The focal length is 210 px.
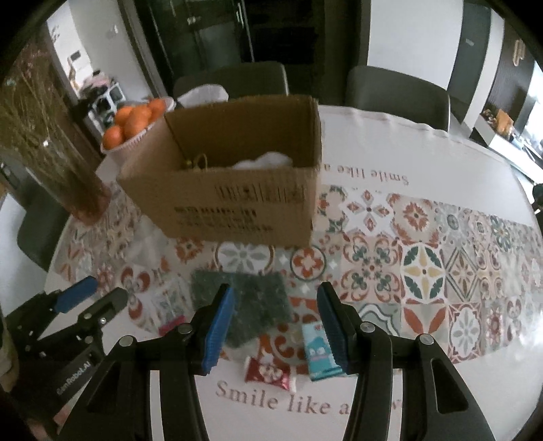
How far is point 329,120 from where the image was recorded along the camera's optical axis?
0.44 meters

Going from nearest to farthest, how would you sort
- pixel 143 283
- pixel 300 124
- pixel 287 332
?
pixel 287 332, pixel 300 124, pixel 143 283

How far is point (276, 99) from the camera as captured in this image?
232 mm

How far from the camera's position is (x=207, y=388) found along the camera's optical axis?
21.0cm

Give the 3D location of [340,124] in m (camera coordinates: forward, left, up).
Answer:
(0.428, -0.155, 0.257)

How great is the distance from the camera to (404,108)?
0.45 metres

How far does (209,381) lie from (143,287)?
181 mm

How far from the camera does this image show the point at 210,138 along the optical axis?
0.978ft

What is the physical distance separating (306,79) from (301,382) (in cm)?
165.5

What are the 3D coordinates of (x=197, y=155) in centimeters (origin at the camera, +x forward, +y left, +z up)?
(33.1, 13.6, 13.7)

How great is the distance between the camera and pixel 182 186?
189mm

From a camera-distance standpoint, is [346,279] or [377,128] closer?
[346,279]

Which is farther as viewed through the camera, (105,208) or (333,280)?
(105,208)

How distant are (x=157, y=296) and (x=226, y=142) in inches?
10.40

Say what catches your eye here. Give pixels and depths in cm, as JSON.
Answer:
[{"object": "brown cardboard box", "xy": [238, 204], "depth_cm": 20.7}]

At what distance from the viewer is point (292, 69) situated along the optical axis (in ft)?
3.75

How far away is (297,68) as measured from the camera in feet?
3.72

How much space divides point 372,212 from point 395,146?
209 mm
